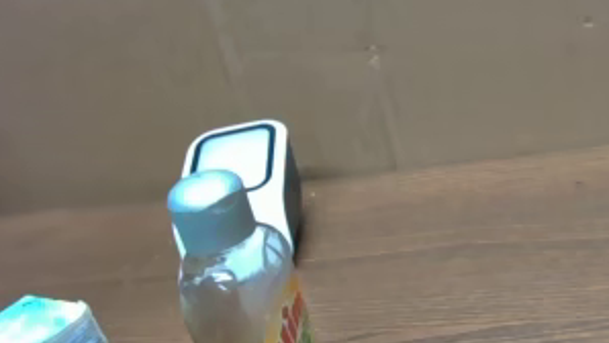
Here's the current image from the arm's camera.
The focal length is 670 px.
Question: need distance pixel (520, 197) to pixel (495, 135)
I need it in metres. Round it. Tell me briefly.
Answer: About 0.09m, straight-line.

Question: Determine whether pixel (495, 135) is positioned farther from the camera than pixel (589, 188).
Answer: yes

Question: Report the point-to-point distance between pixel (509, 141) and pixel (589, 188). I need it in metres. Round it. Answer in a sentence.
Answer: That's roughly 0.11m.

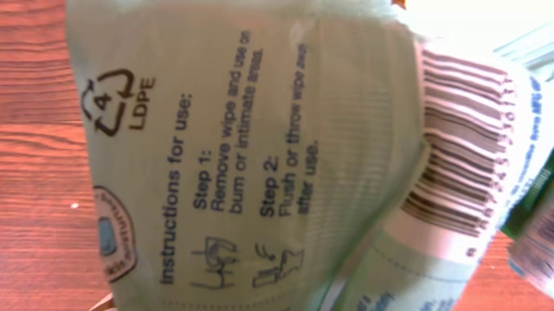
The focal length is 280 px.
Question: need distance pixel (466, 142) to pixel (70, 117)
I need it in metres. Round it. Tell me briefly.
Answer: About 0.22m, straight-line.

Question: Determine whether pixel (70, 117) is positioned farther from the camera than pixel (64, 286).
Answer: no

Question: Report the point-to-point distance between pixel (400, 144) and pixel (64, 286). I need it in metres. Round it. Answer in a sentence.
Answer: That's roughly 0.28m.

